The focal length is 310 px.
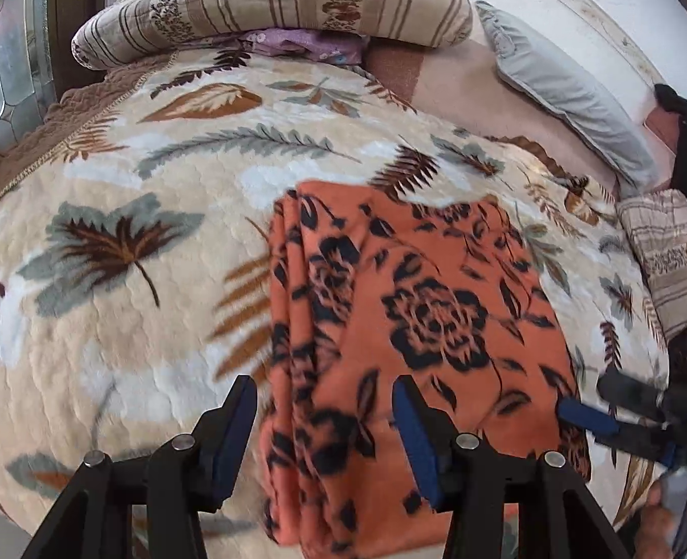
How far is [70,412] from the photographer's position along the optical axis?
118 mm

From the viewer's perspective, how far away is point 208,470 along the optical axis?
6.2cm

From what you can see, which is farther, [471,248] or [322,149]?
[322,149]

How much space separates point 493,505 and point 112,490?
91 mm

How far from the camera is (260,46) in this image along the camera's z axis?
1.394 feet

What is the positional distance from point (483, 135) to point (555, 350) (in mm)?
536

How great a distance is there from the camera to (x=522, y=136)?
546 mm

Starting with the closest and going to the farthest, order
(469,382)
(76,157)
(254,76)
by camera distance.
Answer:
(469,382)
(76,157)
(254,76)

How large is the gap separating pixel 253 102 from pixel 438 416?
0.436 meters

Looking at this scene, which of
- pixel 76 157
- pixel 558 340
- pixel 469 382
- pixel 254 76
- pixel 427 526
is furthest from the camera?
pixel 254 76

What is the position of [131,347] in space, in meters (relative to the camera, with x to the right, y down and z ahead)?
(-0.129, 0.040, 0.155)

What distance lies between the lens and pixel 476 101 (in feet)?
1.741

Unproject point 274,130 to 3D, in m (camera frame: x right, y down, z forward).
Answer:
(-0.080, -0.181, 0.340)

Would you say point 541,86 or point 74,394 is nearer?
point 74,394

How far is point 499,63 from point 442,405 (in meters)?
0.607

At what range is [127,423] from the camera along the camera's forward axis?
0.423 ft

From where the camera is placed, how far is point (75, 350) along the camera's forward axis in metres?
0.139

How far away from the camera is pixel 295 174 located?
303 millimetres

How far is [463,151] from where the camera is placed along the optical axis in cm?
48.1

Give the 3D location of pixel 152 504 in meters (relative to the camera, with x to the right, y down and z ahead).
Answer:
(-0.041, 0.048, 0.045)

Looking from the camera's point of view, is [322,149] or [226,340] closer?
[226,340]

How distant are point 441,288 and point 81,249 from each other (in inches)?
10.56

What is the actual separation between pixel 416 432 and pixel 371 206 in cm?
17.4
